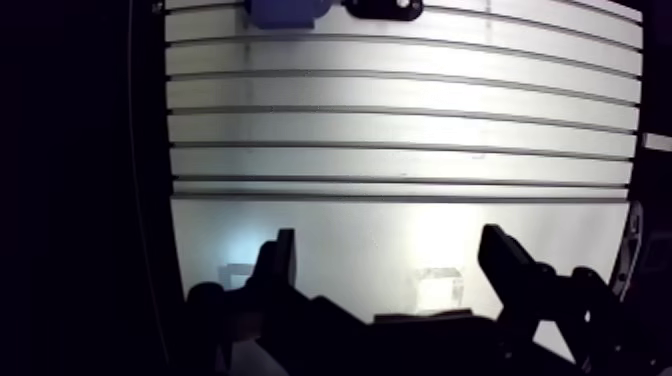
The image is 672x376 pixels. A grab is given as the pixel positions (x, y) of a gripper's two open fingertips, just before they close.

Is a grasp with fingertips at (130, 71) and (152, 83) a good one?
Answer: Yes

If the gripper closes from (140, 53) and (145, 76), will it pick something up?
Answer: No

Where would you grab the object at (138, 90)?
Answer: [[126, 66], [159, 64]]

